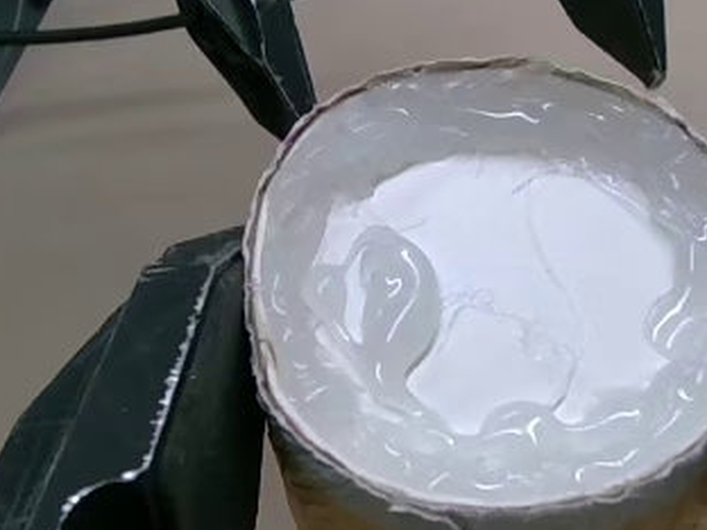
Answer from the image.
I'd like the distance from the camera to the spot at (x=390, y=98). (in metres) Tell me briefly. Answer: It's about 0.105 m away.
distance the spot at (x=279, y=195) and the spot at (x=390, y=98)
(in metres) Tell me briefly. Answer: Just about 0.020 m.
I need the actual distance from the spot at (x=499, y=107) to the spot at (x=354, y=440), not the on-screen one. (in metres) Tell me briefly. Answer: Estimated: 0.045 m.
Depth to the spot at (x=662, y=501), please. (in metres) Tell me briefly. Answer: Somewhere near 0.076 m.
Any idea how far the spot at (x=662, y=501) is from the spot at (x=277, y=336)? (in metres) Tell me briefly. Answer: 0.037 m
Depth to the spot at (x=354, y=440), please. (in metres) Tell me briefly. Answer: 0.078 m or so.
